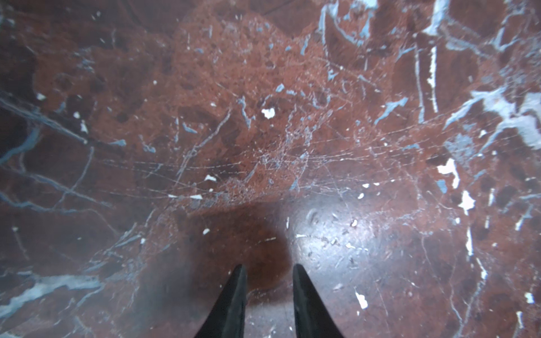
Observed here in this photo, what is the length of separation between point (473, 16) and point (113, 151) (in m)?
0.197

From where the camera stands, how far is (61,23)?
0.082 metres

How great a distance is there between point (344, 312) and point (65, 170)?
160 mm

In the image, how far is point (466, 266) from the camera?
117 millimetres

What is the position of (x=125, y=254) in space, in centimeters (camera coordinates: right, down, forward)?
(-7.1, 4.0, 9.4)

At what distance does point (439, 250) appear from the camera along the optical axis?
0.114 m

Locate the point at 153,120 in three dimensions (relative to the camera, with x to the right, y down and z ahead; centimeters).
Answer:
(-5.5, -2.1, 9.0)

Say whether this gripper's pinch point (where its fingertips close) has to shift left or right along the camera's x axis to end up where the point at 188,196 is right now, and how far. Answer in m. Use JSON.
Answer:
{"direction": "left", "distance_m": 0.039}

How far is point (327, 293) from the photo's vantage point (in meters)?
0.108

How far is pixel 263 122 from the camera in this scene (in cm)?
9.6

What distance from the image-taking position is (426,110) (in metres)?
0.105

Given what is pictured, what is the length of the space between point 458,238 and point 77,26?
0.224 m

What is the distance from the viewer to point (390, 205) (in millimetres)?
107

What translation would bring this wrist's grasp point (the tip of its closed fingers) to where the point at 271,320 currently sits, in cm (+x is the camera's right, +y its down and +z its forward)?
(0.2, 2.9, 1.2)

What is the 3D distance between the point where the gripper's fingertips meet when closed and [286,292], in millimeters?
20

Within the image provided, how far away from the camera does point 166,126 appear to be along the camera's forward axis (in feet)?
0.298

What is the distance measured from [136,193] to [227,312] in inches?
2.62

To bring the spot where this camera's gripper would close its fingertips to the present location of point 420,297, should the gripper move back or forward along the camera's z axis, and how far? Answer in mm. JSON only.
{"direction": "forward", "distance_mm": 21}

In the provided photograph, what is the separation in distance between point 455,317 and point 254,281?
0.428 feet

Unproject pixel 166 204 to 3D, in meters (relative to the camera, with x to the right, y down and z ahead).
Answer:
(-0.051, 0.017, 0.094)

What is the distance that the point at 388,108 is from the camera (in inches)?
4.02

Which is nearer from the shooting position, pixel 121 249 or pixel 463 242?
pixel 121 249

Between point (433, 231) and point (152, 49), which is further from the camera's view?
point (433, 231)
